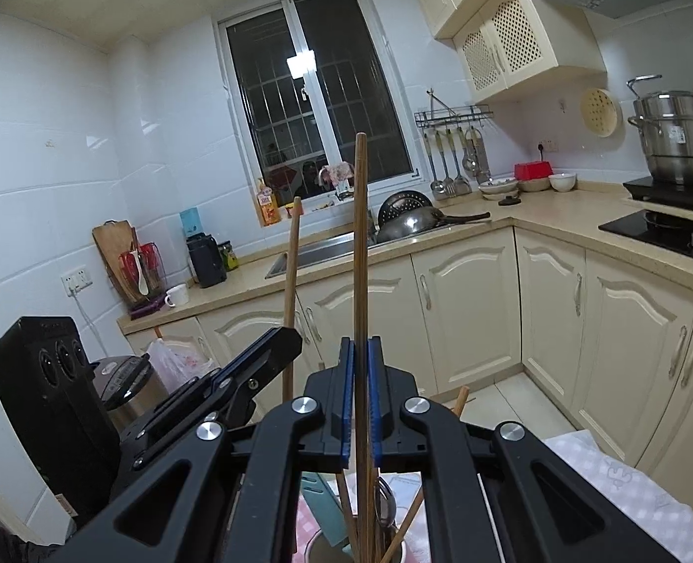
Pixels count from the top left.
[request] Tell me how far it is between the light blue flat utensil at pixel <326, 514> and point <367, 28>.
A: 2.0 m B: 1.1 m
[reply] A
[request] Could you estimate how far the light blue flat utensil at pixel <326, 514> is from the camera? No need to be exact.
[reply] 0.2 m.
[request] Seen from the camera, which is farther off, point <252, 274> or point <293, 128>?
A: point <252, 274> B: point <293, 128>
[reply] B
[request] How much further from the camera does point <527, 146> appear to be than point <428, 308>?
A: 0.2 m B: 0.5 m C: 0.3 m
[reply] C
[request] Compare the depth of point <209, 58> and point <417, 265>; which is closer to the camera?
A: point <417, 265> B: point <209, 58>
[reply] A
